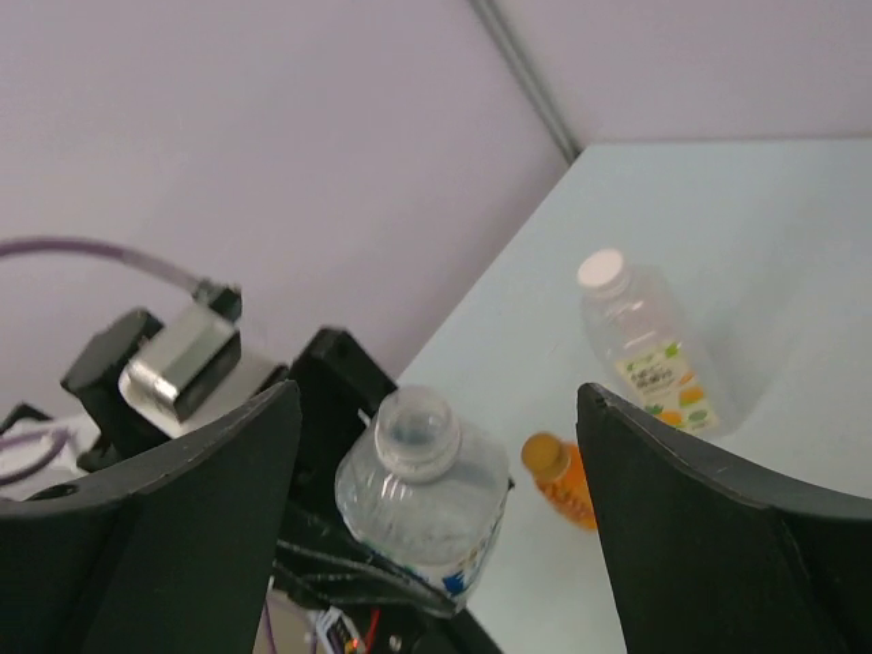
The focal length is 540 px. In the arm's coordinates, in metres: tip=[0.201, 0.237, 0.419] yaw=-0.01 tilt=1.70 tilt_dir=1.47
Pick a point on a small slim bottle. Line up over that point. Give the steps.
Small slim bottle: pixel (643, 339)
Going straight down, the gripper lands: below the picture
Error right in the picture ≈ 0.029 m
Error up in the picture ≈ 0.209 m
Picture right, in the arm's axes = (cos(yaw), sin(yaw)) = (cos(-0.01), sin(-0.01)) = (1.000, -0.010)
Picture up, in the arm's axes = (-sin(yaw), cos(yaw)) = (0.010, 1.000)
Move = error right · picture right + error up · picture up = 0.029 · (1.000, -0.010) + 0.209 · (0.010, 1.000) = (0.031, 0.209) m
Goal = tip + move = (0.201, 0.237) + (0.031, 0.209) = (0.232, 0.446) m
Distance to move = √(0.031² + 0.209²) = 0.211 m
Lined up already (within 0.02 m)? 0.211 ≥ 0.02, so no
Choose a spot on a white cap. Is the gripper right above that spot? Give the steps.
White cap: pixel (604, 275)
Going straight down, the gripper lands: below the picture
Error right in the picture ≈ 0.027 m
Error up in the picture ≈ 0.232 m
Picture right, in the arm's axes = (cos(yaw), sin(yaw)) = (cos(-0.01), sin(-0.01)) = (1.000, -0.010)
Picture up, in the arm's axes = (-sin(yaw), cos(yaw)) = (0.010, 1.000)
Move = error right · picture right + error up · picture up = 0.027 · (1.000, -0.010) + 0.232 · (0.010, 1.000) = (0.029, 0.232) m
Goal = tip + move = (0.201, 0.237) + (0.029, 0.232) = (0.230, 0.469) m
Distance to move = √(0.029² + 0.232²) = 0.234 m
Lined up (within 0.02 m)? 0.234 ≥ 0.02, so no
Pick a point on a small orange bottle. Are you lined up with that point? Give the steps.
Small orange bottle: pixel (552, 459)
Going straight down, the gripper lands: below the picture
Error right in the picture ≈ -0.088 m
Error up in the picture ≈ 0.175 m
Picture right, in the arm's axes = (cos(yaw), sin(yaw)) = (cos(-0.01), sin(-0.01)) = (1.000, -0.010)
Picture up, in the arm's axes = (-sin(yaw), cos(yaw)) = (0.010, 1.000)
Move = error right · picture right + error up · picture up = -0.088 · (1.000, -0.010) + 0.175 · (0.010, 1.000) = (-0.086, 0.176) m
Goal = tip + move = (0.201, 0.237) + (-0.086, 0.176) = (0.115, 0.413) m
Distance to move = √((-0.086)² + 0.176²) = 0.196 m
Lined up (within 0.02 m)? 0.196 ≥ 0.02, so no
